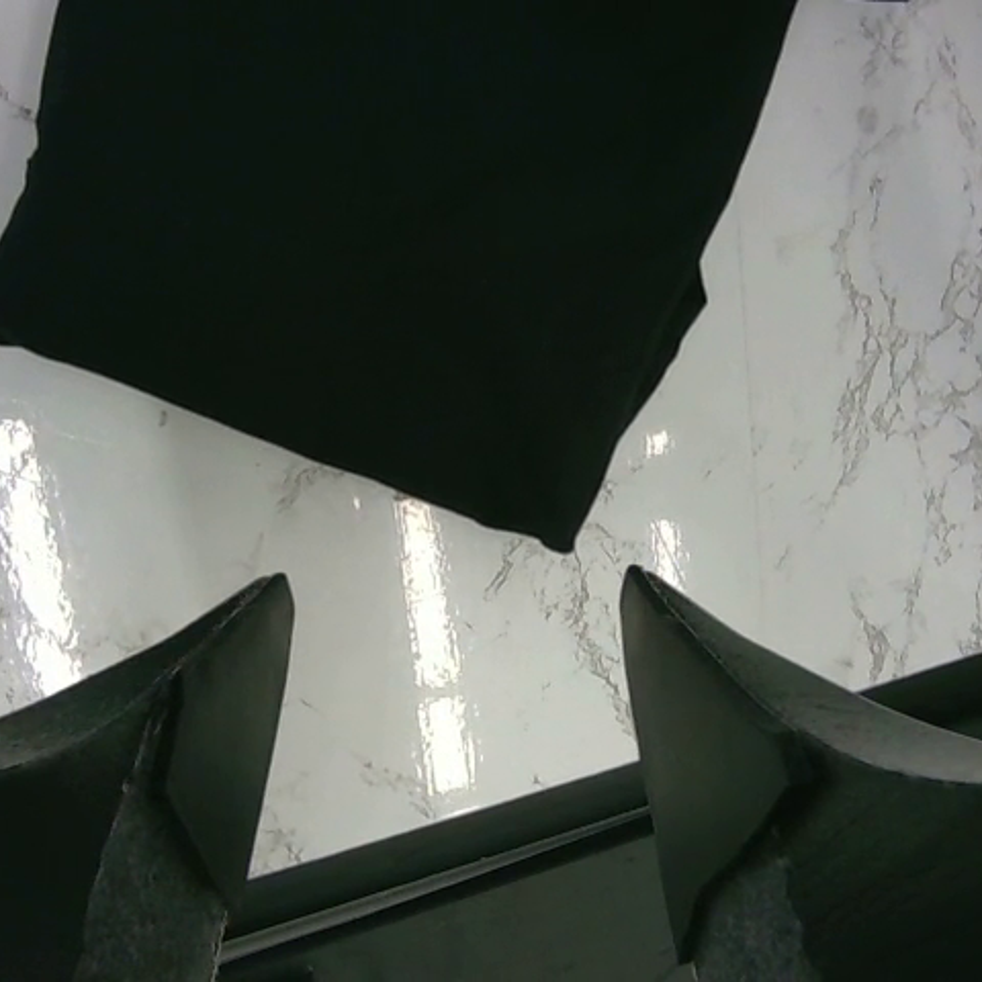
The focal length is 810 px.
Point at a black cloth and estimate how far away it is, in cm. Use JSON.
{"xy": [393, 236], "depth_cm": 28.8}
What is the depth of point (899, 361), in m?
0.398
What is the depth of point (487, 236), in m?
0.305
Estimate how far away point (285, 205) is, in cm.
26.9
